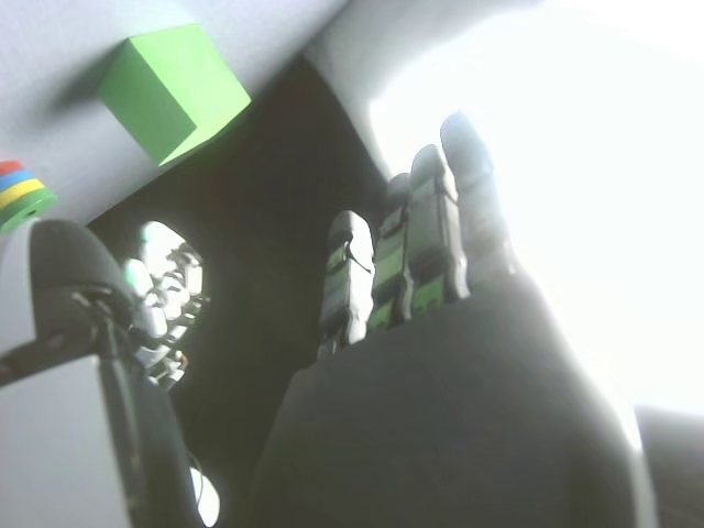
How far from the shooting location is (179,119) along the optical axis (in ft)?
0.744

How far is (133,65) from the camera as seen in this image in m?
0.217

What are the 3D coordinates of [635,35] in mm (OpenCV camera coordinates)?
(241, -229, 330)

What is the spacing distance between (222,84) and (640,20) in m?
0.368

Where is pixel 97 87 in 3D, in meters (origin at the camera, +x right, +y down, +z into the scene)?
(-0.185, -0.128, 0.235)

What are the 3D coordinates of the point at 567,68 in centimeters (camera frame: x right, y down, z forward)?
(19.8, -22.1, 37.4)

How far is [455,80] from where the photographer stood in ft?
1.462

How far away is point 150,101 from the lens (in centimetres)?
22.7

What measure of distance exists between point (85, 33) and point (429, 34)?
364mm

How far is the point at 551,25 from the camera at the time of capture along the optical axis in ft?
1.173

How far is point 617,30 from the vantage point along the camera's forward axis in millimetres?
334

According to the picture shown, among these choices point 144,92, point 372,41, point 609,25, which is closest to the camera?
point 144,92

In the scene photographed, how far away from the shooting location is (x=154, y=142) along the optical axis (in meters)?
0.245

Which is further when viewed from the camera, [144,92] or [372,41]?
[372,41]

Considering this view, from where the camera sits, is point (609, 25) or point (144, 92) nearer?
point (144, 92)

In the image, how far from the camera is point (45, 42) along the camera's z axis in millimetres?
161

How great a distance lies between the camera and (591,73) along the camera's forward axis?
1.200 ft

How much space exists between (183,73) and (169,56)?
0.038 feet

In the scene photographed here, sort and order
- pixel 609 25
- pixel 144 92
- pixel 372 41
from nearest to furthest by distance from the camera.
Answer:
pixel 144 92, pixel 609 25, pixel 372 41

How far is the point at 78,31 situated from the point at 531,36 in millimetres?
389

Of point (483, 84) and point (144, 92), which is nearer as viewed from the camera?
point (144, 92)

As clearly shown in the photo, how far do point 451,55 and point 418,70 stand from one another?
50 millimetres
